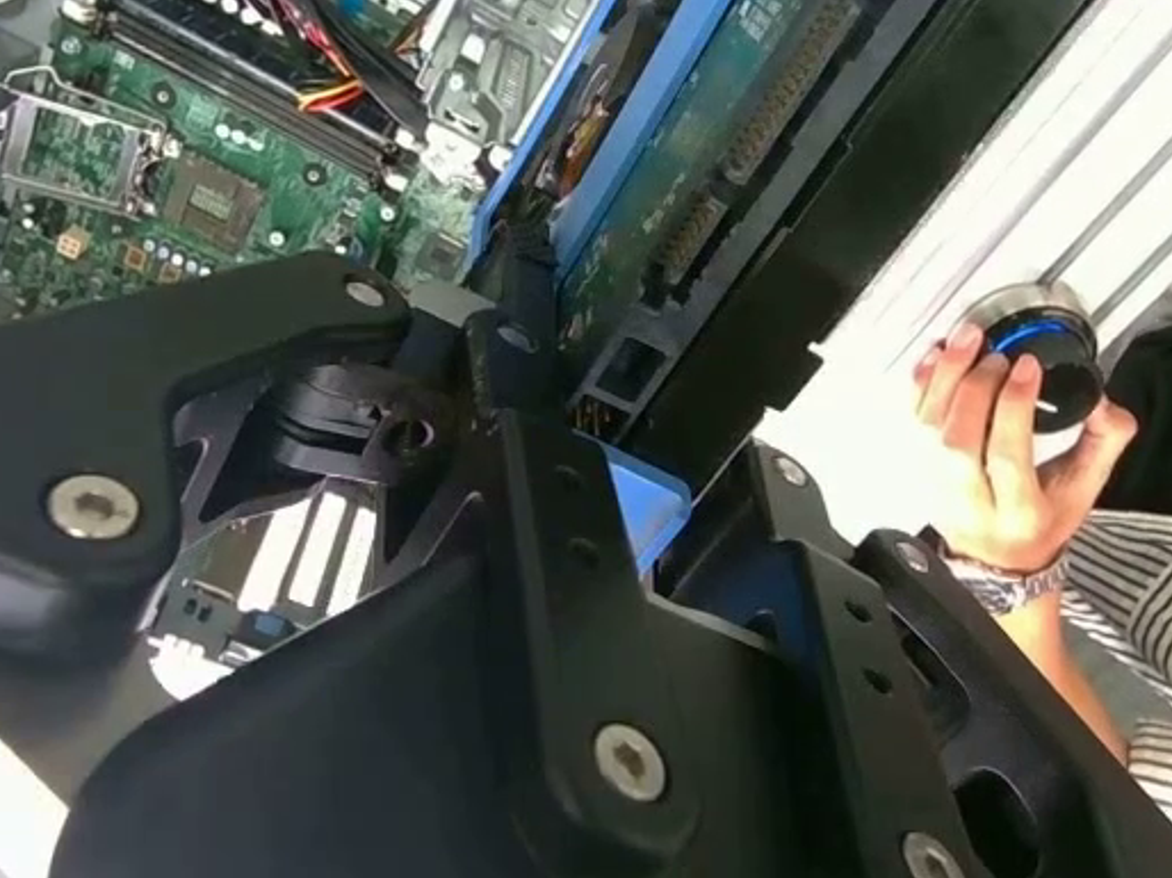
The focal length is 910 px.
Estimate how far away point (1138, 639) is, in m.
0.722
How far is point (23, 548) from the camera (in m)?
0.060
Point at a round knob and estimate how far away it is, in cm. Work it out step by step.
Position in the image: (1034, 318)
Opposite edges: (1009, 289), (1087, 415)
Size in the image = sqrt((1087 - 1009)^2 + (415 - 289)^2) = 148 px
Real size: about 7.3 cm
Depth = focal length * real size / size in the image = 910 * 7.3 / 148 = 44.9 cm
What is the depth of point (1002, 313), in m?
0.463
